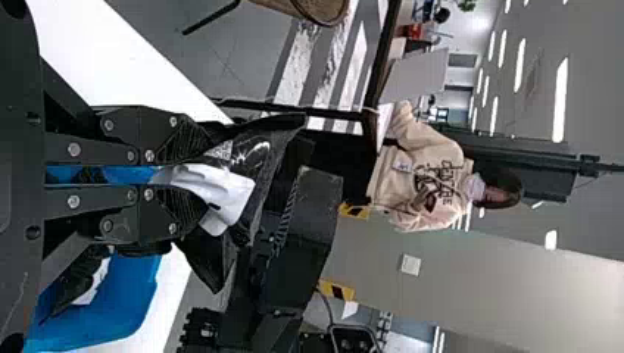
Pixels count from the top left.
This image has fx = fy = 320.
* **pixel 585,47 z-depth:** 4014mm
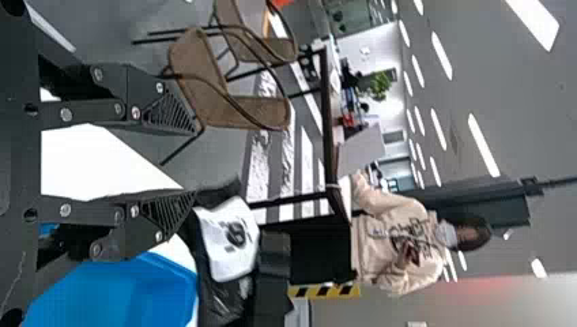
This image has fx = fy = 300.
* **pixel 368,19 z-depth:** 9925mm
